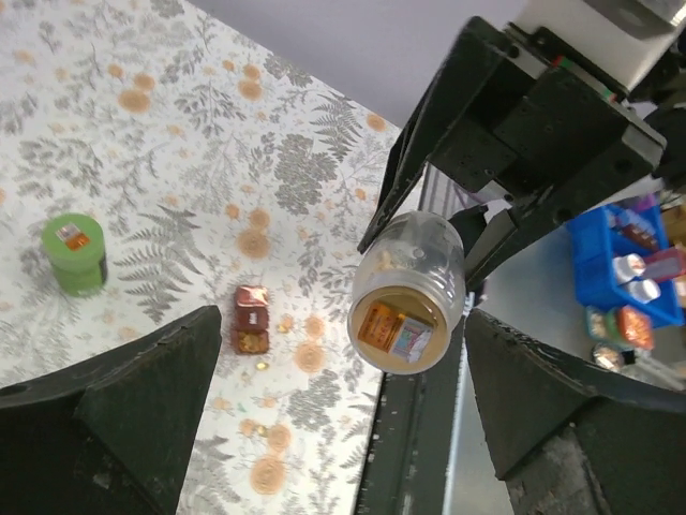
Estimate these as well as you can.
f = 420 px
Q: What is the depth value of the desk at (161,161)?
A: About 22.4 inches.
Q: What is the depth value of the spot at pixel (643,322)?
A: About 30.9 inches.
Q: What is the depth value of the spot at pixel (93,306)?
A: About 18.3 inches.
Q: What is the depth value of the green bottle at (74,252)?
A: About 15.0 inches.
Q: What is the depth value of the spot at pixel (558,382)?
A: About 3.2 inches.
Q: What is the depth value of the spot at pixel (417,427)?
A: About 22.6 inches.
